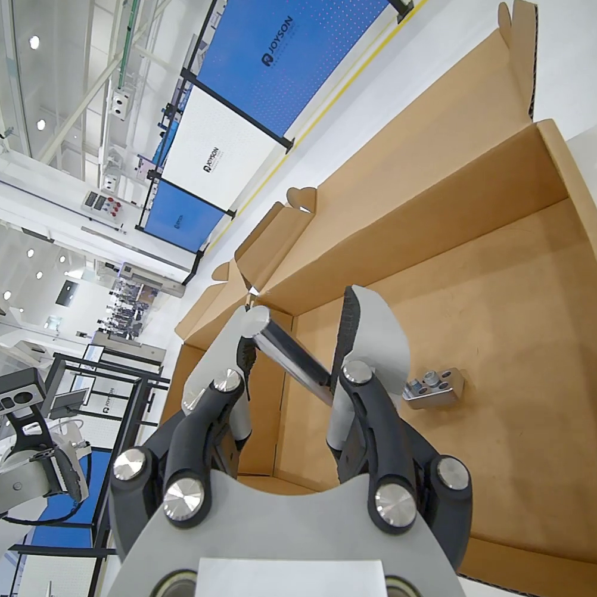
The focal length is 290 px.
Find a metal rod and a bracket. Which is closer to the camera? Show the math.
Metal rod: at (291, 357), depth ≈ 11.3 cm
Bracket: at (434, 387), depth ≈ 19.3 cm
Compare the depths: 11.3 < 19.3
Closer to the camera: metal rod
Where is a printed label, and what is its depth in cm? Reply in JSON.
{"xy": [286, 589], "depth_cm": 4.5}
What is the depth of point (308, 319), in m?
0.382
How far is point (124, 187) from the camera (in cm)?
506.8
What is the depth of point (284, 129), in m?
2.654
